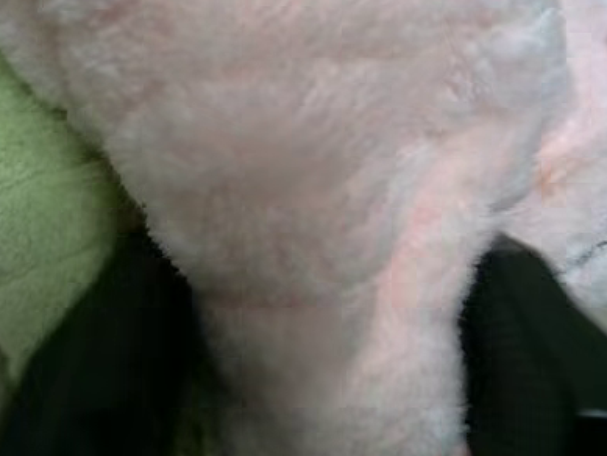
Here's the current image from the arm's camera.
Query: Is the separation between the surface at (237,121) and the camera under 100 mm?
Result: yep
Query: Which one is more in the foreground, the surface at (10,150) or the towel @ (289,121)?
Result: the towel @ (289,121)
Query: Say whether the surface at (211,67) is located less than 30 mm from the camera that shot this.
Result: nope
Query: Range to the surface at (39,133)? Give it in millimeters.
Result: 92 mm
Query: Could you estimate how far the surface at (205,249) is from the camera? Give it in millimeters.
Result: 66 mm
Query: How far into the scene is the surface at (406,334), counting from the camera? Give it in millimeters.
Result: 71 mm
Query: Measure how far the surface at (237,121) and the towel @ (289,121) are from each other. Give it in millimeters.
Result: 5 mm
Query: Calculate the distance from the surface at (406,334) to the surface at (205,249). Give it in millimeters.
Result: 24 mm
